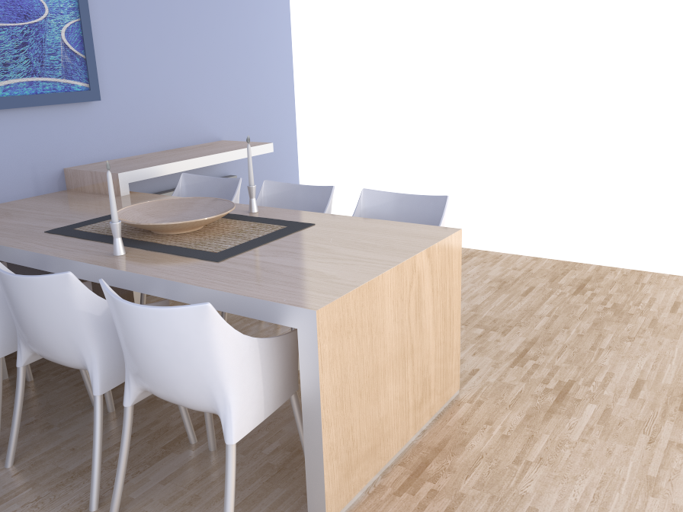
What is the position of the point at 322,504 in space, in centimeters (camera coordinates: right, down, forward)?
(-6, 75, 205)

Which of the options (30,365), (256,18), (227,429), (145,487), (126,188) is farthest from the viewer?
(256,18)

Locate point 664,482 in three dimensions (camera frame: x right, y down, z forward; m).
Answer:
(1.06, 0.75, 2.24)

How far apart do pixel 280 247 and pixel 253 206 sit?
0.62 m

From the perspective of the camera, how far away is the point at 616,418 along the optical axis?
2.63 m

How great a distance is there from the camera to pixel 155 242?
262 cm

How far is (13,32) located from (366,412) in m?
2.64

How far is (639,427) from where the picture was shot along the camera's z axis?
256cm

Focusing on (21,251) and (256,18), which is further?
(256,18)

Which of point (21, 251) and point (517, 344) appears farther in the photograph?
point (517, 344)

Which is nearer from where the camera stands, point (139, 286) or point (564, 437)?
point (139, 286)

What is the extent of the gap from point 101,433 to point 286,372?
670mm

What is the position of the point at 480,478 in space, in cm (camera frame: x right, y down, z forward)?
(47, 75, 229)

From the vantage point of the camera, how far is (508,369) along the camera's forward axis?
306 centimetres

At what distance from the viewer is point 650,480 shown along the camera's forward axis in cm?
225

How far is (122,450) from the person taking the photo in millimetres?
2127

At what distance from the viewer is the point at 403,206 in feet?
10.2

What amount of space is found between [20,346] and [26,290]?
374mm

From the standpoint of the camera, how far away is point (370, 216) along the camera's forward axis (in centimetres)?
316

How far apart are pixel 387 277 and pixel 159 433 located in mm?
1153

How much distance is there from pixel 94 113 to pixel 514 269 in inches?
109

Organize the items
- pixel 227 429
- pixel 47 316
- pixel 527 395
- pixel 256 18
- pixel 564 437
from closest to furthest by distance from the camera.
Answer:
pixel 227 429 → pixel 47 316 → pixel 564 437 → pixel 527 395 → pixel 256 18

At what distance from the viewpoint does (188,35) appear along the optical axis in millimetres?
4420
